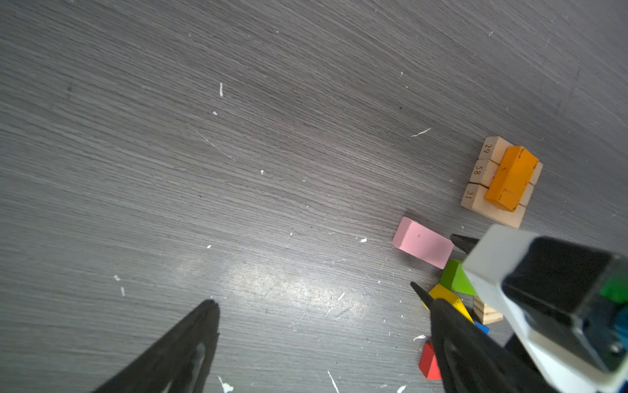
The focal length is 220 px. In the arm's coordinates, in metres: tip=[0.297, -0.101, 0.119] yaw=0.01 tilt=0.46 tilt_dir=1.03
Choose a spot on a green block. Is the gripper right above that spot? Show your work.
Green block: at (454, 280)
Where the gripper would land: (288, 238)
Error right in the image ≈ 0.172 m
Error up in the image ≈ -0.052 m
Image right, in the arm's axes = (cos(yaw), sin(yaw)) = (cos(0.01), sin(0.01)) = (1.000, 0.010)
Image up, in the arm's axes = (-sin(yaw), cos(yaw)) = (-0.010, 1.000)
Move = error right * image right + error up * image up = 0.172 * (1.000, 0.010) + (-0.052) * (-0.010, 1.000) = (0.173, -0.050) m
Target = tip + move = (0.297, -0.101) + (0.173, -0.050) = (0.470, -0.151) m
Distance to move = sqrt(0.173^2 + (-0.050)^2) = 0.180 m
Lined up (within 0.02 m)? 0.180 >= 0.02, so no
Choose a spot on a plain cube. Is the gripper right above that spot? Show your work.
Plain cube: at (415, 239)
Where the gripper would land: (288, 238)
Error right in the image ≈ 0.122 m
Error up in the image ≈ -0.006 m
Image right, in the arm's axes = (cos(yaw), sin(yaw)) = (cos(0.01), sin(0.01)) = (1.000, 0.010)
Image up, in the arm's axes = (-sin(yaw), cos(yaw)) = (-0.010, 1.000)
Move = error right * image right + error up * image up = 0.122 * (1.000, 0.010) + (-0.006) * (-0.010, 1.000) = (0.122, -0.005) m
Target = tip + move = (0.297, -0.101) + (0.122, -0.005) = (0.419, -0.106) m
Distance to move = sqrt(0.122^2 + (-0.005)^2) = 0.122 m
Lined up (within 0.02 m)? 0.122 >= 0.02, so no
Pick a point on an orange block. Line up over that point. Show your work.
Orange block: at (517, 165)
Where the gripper would land: (288, 238)
Error right in the image ≈ 0.224 m
Error up in the image ≈ 0.061 m
Image right, in the arm's axes = (cos(yaw), sin(yaw)) = (cos(0.01), sin(0.01)) = (1.000, 0.010)
Image up, in the arm's axes = (-sin(yaw), cos(yaw)) = (-0.010, 1.000)
Move = error right * image right + error up * image up = 0.224 * (1.000, 0.010) + 0.061 * (-0.010, 1.000) = (0.223, 0.063) m
Target = tip + move = (0.297, -0.101) + (0.223, 0.063) = (0.520, -0.038) m
Distance to move = sqrt(0.223^2 + 0.063^2) = 0.232 m
Lined up to begin with (within 0.02 m)? 0.232 >= 0.02, so no
